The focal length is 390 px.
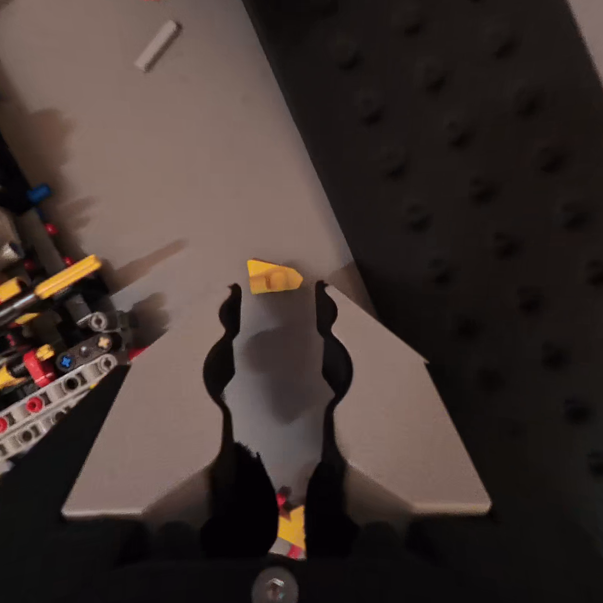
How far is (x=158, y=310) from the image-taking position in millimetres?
168

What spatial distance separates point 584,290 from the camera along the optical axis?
14.2 centimetres

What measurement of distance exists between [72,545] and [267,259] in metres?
0.13

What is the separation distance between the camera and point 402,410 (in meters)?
0.08

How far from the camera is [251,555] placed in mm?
160

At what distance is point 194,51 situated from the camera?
17.0cm

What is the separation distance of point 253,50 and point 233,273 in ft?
0.31

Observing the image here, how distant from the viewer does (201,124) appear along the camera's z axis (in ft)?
0.56

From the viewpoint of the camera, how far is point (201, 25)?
0.557 feet

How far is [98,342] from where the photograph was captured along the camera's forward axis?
0.14 meters

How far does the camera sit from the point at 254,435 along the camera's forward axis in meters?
0.17

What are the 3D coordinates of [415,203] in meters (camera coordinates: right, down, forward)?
(0.041, -0.035, 0.148)

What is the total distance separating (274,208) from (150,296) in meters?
0.07

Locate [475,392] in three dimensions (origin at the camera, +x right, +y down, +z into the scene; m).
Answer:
(0.064, 0.034, 0.146)

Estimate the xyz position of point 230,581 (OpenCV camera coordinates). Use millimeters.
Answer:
(-9, 37, 48)
